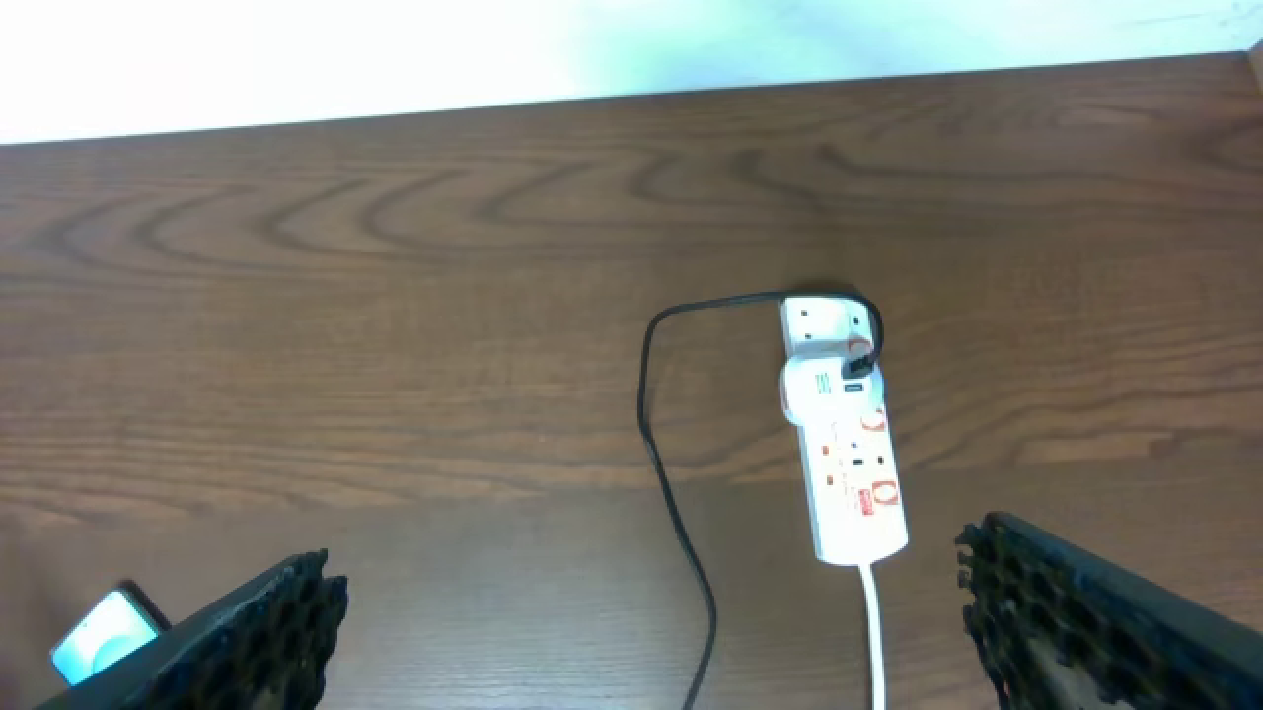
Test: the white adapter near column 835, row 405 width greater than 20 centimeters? No
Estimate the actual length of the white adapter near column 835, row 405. 20.2 centimeters
